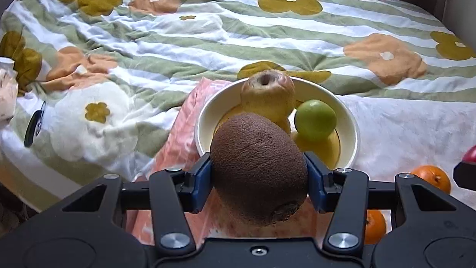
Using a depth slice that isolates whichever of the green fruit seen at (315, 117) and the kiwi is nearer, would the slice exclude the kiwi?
no
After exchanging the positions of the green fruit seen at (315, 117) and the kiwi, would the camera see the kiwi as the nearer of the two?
no
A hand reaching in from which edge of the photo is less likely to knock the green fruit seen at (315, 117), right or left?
left
